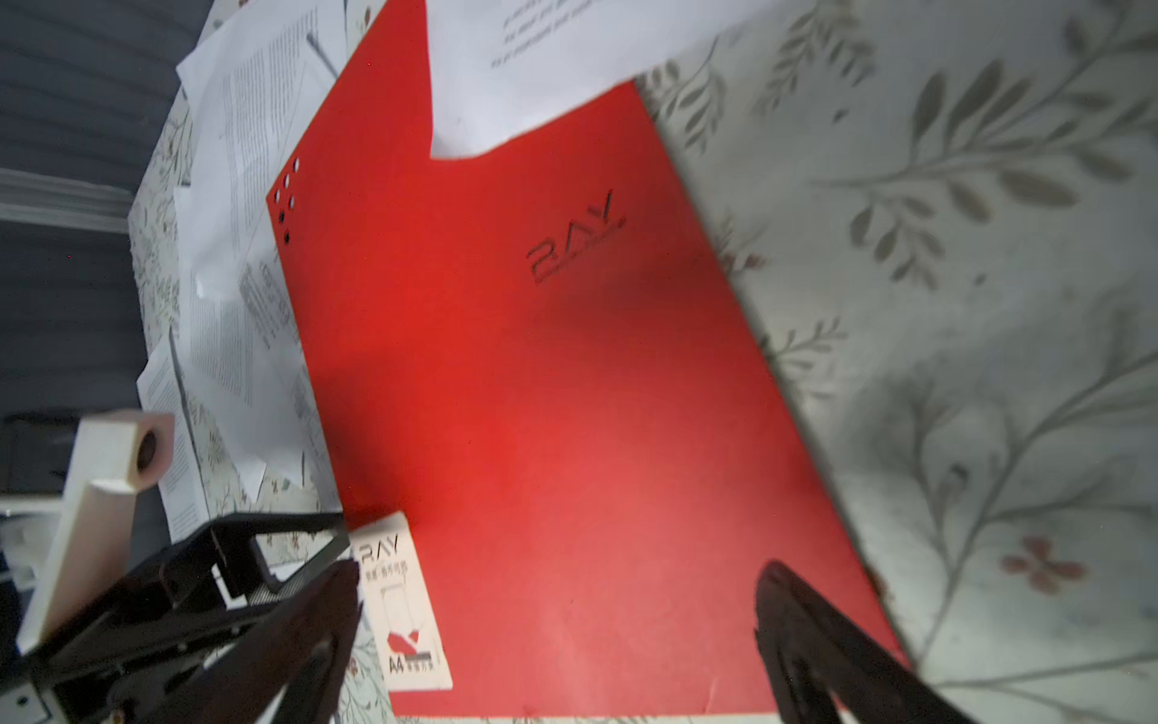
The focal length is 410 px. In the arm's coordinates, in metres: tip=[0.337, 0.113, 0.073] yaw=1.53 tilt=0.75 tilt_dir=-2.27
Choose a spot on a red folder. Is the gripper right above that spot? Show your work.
Red folder: at (552, 405)
Where the gripper would land: (654, 500)
Error right in the picture ≈ -0.042 m
Error up in the picture ≈ 0.028 m
Picture right, in the arm's axes = (cos(yaw), sin(yaw)) = (cos(1.53), sin(1.53)) = (0.041, 0.999)
Picture up, in the arm's axes = (-sin(yaw), cos(yaw)) = (-0.999, 0.041)
Move = error right · picture right + error up · picture up = -0.042 · (0.041, 0.999) + 0.028 · (-0.999, 0.041) = (-0.030, -0.041) m
Target = tip + move = (0.337, 0.113) + (-0.030, -0.041) = (0.307, 0.072) m
Distance to move = √((-0.030)² + (-0.041)²) = 0.051 m
Lined up (within 0.02 m)? 0.051 ≥ 0.02, so no
